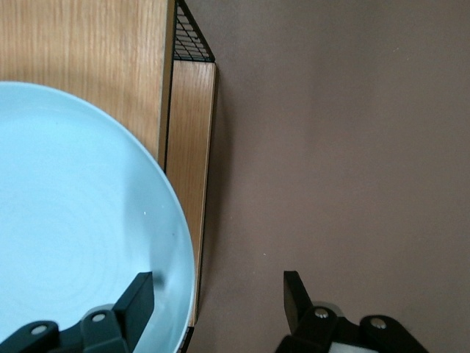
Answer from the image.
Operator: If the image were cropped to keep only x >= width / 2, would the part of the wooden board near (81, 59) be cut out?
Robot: yes
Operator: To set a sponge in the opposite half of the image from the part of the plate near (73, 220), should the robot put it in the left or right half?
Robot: right
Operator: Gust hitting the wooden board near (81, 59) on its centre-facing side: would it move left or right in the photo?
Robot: left
